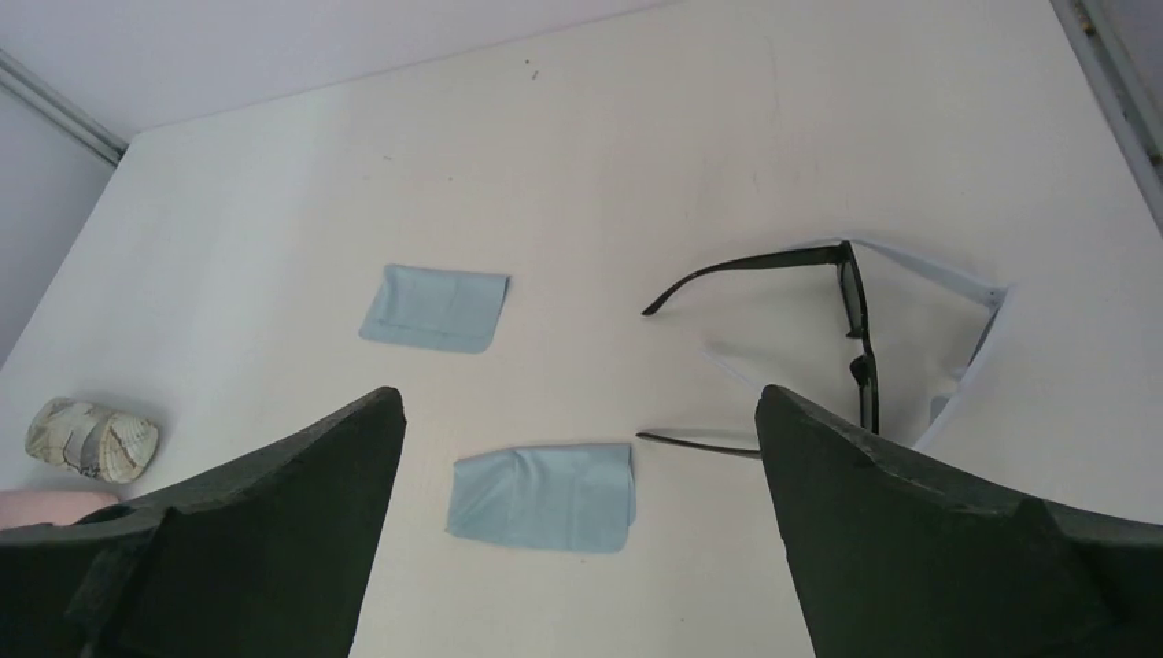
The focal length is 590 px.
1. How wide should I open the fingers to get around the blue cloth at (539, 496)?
0.069 m
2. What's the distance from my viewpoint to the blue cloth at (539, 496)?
0.413 m
